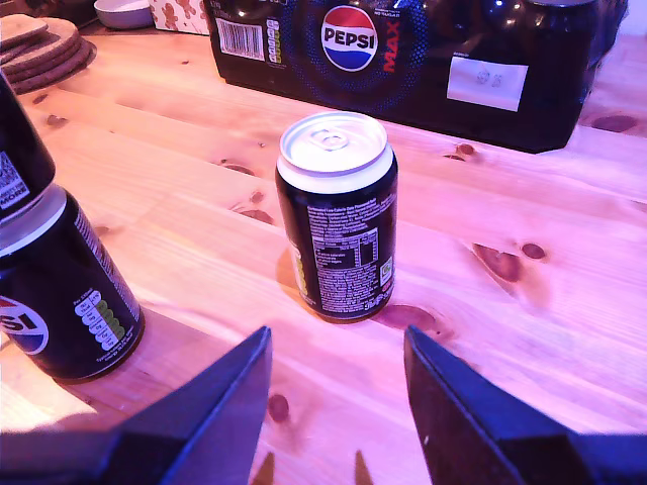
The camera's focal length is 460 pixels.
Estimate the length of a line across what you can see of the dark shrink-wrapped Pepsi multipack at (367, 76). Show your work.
Real span ≈ 38.1 cm
Opposite edges: (221, 76), (593, 76)
Apparent span = 593 − 221 = 372 px
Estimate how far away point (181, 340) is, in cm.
28.9
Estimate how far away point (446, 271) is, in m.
0.31
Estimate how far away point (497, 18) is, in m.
0.35
